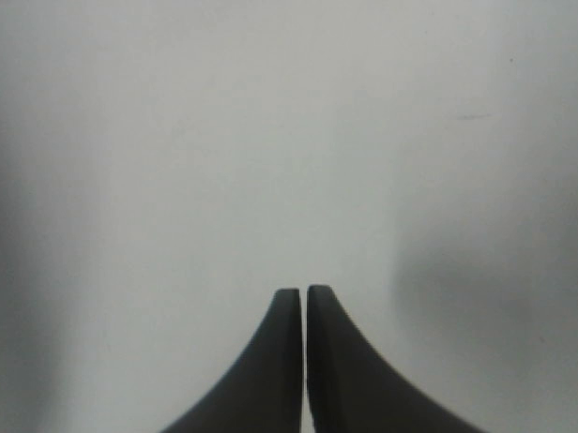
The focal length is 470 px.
The surface at (433,372) has a depth from the camera of 17.4cm.
From the camera's viewpoint, the farther of the surface at (220,110) and the surface at (7,323) is the surface at (7,323).
In this image, the depth of the surface at (138,187) is roughly 23.0cm.
As for the surface at (205,348) and the surface at (376,400), the farther away is the surface at (205,348).
From the lens, the surface at (402,115) is about 18.8cm away.
A string stretched from the surface at (433,372) to the surface at (7,323) would measure 21.5cm.
